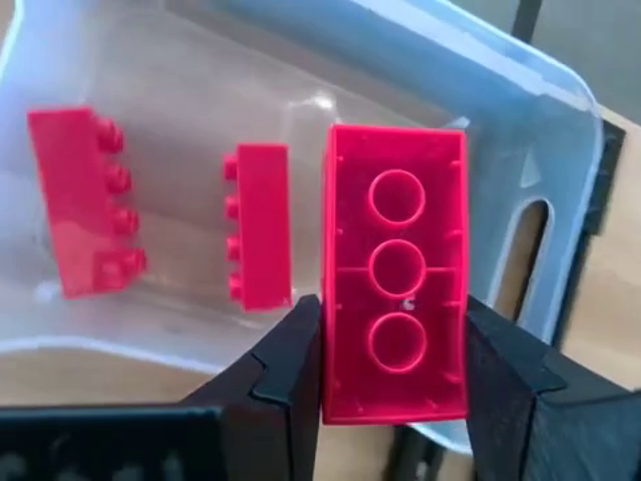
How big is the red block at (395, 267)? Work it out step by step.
Real size ≈ 5.9 cm
Edge pixels: (394, 423), (397, 129)
Apparent size = √((397 − 394)² + (423 − 129)²) = 294 px
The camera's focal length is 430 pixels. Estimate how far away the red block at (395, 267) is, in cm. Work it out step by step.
Depth = focal length × real size ÷ apparent size = 430 × 5.9 ÷ 294 = 8.6 cm
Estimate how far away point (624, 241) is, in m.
0.272
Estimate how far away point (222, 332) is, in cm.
20.0
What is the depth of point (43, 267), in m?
0.176
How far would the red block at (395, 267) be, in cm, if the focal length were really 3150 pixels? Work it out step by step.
Depth = focal length × real size ÷ apparent size = 3150 × 5.9 ÷ 294 = 63.2 cm
